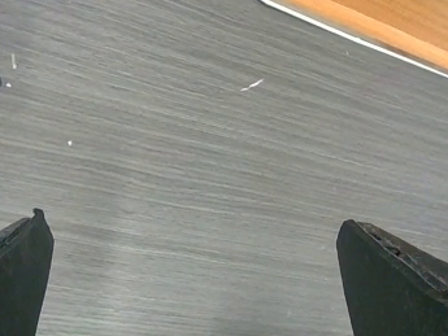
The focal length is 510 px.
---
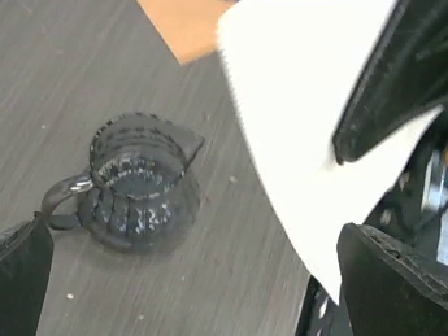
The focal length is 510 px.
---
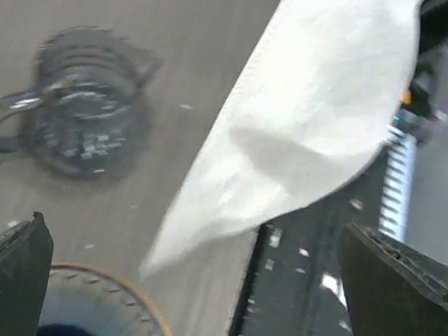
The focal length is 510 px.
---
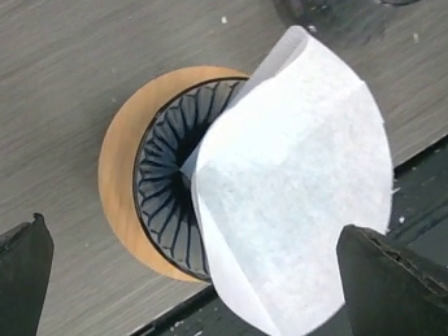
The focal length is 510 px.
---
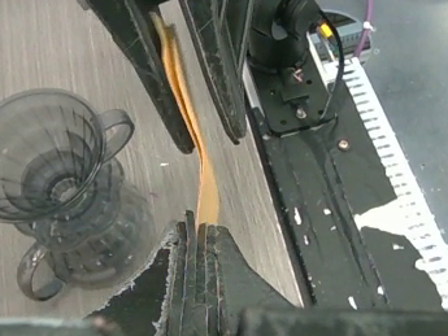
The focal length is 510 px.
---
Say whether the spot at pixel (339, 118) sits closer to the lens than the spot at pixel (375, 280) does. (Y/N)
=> N
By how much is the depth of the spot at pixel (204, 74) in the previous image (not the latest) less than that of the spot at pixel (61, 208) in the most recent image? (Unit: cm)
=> 4.7 centimetres
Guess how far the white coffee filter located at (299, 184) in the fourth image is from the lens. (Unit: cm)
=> roughly 20.8 centimetres
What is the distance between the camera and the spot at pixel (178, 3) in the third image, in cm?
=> roughly 52.5 centimetres
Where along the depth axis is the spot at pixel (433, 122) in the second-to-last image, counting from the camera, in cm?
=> roughly 48.7 centimetres
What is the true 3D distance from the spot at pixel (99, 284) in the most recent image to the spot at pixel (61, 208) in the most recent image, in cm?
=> roughly 16.5 centimetres
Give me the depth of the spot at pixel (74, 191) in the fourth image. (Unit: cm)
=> roughly 39.9 centimetres
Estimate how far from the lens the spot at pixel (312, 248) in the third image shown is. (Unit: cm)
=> roughly 45.5 centimetres
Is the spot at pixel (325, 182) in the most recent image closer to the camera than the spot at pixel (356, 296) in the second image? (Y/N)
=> N
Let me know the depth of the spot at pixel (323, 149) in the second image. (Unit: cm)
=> roughly 16.1 centimetres
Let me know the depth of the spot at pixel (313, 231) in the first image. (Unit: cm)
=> roughly 42.1 centimetres
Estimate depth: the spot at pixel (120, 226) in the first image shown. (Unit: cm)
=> roughly 35.1 centimetres
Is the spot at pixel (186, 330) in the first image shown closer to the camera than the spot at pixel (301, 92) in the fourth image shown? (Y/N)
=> N
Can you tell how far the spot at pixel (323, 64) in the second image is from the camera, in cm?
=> roughly 14.6 centimetres
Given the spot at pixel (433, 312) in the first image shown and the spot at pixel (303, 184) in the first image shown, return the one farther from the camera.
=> the spot at pixel (303, 184) in the first image shown
